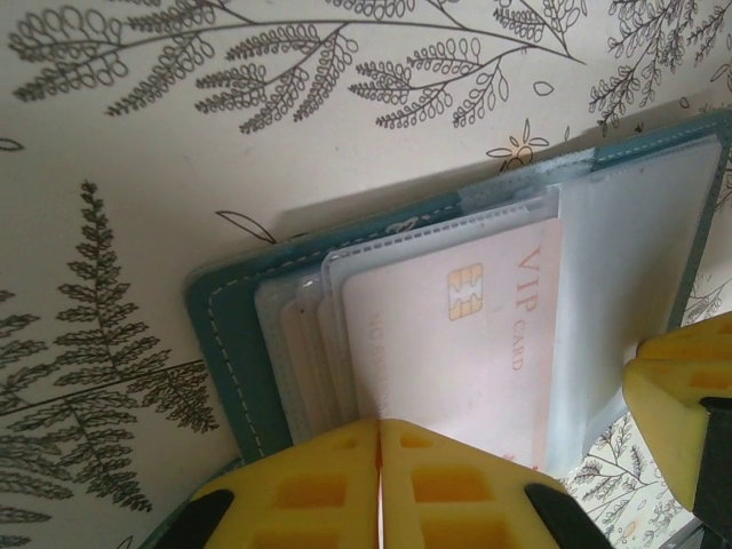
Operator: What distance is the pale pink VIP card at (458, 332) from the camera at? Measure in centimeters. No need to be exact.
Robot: 10
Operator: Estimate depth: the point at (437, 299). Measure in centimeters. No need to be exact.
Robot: 9
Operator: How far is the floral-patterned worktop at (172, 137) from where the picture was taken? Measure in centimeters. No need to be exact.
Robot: 7
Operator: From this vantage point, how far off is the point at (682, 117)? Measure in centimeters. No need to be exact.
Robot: 13
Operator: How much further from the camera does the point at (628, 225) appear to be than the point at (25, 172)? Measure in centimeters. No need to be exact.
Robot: 7
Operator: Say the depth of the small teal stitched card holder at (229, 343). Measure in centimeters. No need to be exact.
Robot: 8
